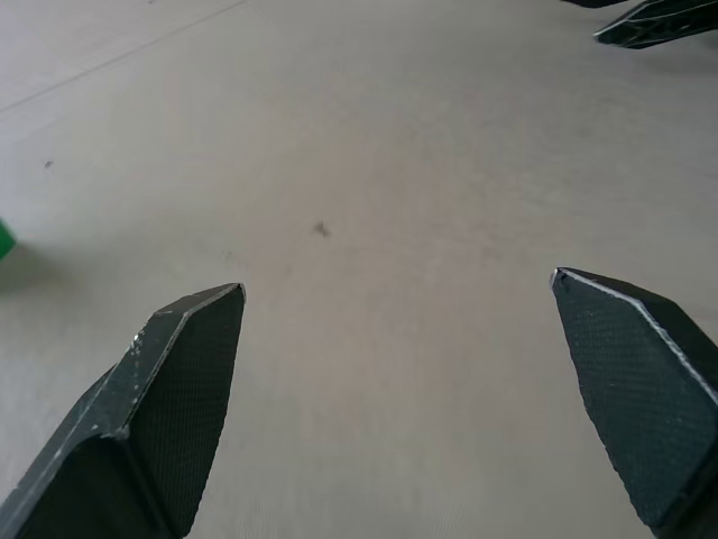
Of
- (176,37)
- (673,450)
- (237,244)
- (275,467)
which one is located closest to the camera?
(673,450)

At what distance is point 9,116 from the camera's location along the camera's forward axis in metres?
0.243

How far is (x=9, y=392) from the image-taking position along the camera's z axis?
0.436 ft

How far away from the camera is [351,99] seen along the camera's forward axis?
25.8 centimetres

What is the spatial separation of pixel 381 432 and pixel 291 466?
2.7cm

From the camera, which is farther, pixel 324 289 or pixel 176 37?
pixel 176 37

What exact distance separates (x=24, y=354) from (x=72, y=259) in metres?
0.042

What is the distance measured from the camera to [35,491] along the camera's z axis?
0.052 metres

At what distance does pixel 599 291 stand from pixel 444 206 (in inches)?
4.62

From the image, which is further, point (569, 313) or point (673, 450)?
point (569, 313)

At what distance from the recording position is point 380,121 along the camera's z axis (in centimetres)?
24.2

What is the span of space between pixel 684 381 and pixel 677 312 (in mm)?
14

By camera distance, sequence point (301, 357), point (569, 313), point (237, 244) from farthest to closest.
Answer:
point (237, 244)
point (301, 357)
point (569, 313)

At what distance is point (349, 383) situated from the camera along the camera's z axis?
5.37 inches

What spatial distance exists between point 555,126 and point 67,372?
249mm

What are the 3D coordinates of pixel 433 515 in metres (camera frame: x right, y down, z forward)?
(0.019, 0.062, 0.111)

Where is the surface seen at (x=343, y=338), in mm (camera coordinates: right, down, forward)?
(-5, 22, 148)

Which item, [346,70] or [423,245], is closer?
[423,245]

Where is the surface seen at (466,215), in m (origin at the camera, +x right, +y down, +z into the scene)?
(0.045, -0.024, 0.191)

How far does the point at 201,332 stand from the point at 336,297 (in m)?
0.085

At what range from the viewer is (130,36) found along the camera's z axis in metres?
0.321

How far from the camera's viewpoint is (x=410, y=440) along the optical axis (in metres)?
0.125

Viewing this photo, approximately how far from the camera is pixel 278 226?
185 millimetres
